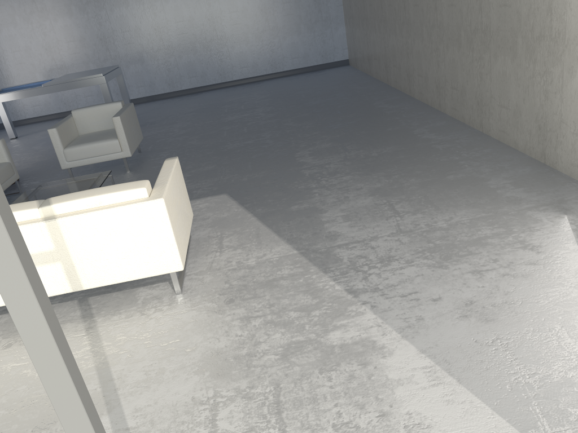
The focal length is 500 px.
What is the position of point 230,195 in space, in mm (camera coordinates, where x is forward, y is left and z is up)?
(4197, 495, 177)

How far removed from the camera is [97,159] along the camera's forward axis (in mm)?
5289

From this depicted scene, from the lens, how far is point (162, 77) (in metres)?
9.52

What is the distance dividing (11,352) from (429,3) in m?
4.93

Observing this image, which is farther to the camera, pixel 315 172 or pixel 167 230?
pixel 315 172

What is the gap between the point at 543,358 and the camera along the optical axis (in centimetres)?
195

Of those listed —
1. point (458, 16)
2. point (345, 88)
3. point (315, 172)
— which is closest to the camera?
point (315, 172)

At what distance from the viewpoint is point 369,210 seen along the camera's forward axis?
346cm

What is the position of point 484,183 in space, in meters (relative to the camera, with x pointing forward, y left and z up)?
(3.57, -1.39, 0.24)

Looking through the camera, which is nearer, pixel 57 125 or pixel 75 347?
pixel 75 347

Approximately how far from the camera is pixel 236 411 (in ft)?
6.43

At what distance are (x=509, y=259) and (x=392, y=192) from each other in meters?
1.20

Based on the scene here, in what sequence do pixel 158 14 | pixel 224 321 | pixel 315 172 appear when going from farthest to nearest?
pixel 158 14
pixel 315 172
pixel 224 321

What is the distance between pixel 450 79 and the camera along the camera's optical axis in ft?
16.8

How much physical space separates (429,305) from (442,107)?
364 cm

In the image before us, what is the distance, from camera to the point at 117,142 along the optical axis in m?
5.24

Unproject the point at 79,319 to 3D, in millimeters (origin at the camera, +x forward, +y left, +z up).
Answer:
(2777, 1160, -575)

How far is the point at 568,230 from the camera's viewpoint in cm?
279

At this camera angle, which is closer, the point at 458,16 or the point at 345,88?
the point at 458,16

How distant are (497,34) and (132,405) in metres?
3.77

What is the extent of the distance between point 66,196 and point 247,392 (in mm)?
1461

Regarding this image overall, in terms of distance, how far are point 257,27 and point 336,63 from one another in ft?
5.49

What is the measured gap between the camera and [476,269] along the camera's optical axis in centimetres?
259
